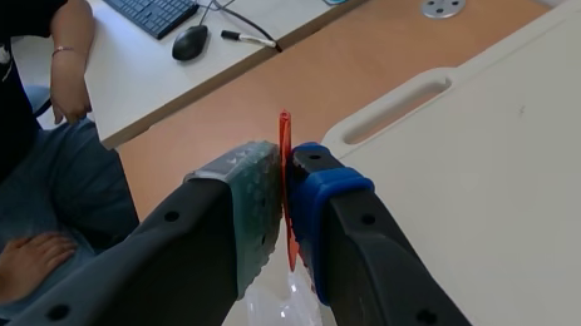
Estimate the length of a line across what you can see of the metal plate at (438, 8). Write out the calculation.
Physical size ≈ 7.2 cm
Edge pixels: (422, 5), (464, 5)
Apparent size = 464 − 422 = 42 px
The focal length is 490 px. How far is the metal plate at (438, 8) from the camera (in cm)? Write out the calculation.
Distance = focal length × physical size ÷ apparent size = 490 × 7.2 ÷ 42 = 84.0 cm
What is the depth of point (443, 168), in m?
0.354
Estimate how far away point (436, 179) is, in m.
0.350
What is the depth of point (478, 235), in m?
0.314
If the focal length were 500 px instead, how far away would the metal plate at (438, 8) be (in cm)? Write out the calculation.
Distance = focal length × physical size ÷ apparent size = 500 × 7.2 ÷ 42 = 85.7 cm
